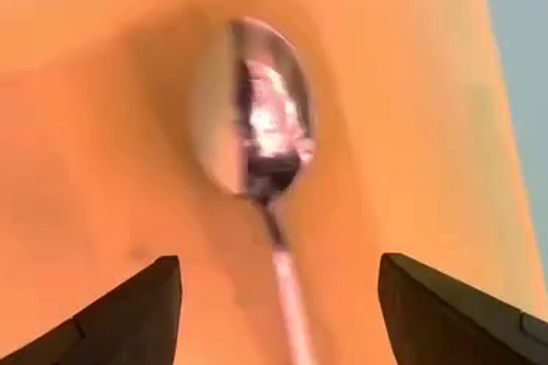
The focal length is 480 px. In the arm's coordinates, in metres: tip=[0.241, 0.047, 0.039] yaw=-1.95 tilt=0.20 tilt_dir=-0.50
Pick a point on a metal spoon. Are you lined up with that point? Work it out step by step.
Metal spoon: at (253, 130)
Where the gripper would land: (275, 231)
Error right in the picture ~ -0.009 m
Error up in the picture ~ 0.033 m
Picture right, in the arm's axes = (cos(yaw), sin(yaw)) = (cos(-1.95), sin(-1.95)) = (-0.370, -0.929)
Picture up, in the arm's axes = (-sin(yaw), cos(yaw)) = (0.929, -0.370)
Move = error right * picture right + error up * picture up = -0.009 * (-0.370, -0.929) + 0.033 * (0.929, -0.370) = (0.034, -0.004) m
Target = tip + move = (0.241, 0.047) + (0.034, -0.004) = (0.275, 0.043) m
Distance to move = sqrt(0.034**2 + (-0.004)**2) = 0.034 m
Lined up (within 0.02 m)? 0.034 >= 0.02, so no
